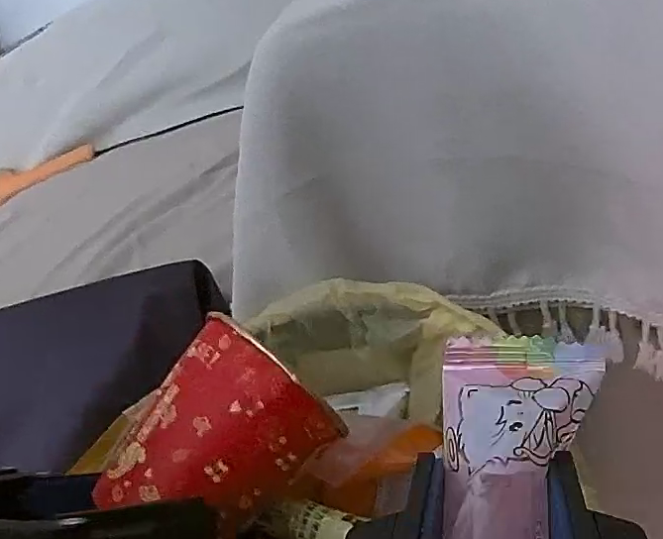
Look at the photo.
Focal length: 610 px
Estimate the distance between the camera and the spot at [272, 490]. I need it in meters. Number only. Answer: 0.193
Find the distance between the spot at [658, 291] and the camera. I need it in meters. Number only. Answer: 0.301
Which object, the spot at [195, 149] or the spot at [163, 493], has more distance to the camera? Answer: spot at [195, 149]
Camera-wise, the spot at [483, 44] or the spot at [321, 119], which is closer? Answer: spot at [483, 44]
